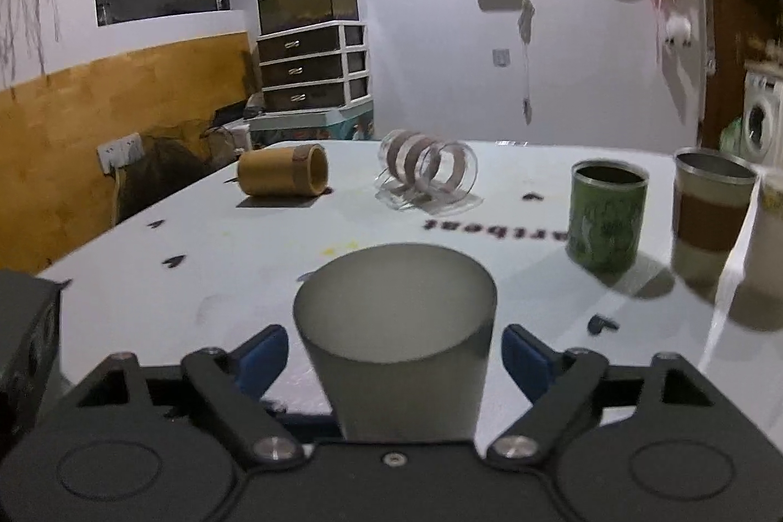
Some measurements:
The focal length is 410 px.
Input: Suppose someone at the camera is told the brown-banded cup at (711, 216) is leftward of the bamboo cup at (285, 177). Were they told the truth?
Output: no
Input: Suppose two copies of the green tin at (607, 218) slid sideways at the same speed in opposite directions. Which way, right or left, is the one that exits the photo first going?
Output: right
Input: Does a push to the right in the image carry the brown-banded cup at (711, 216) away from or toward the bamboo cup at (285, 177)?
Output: away from
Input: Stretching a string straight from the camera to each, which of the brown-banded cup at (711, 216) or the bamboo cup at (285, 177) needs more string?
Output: the bamboo cup
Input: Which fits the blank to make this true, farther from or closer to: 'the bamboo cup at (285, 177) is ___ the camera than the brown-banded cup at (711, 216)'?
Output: farther from
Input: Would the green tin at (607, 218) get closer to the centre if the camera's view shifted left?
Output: no
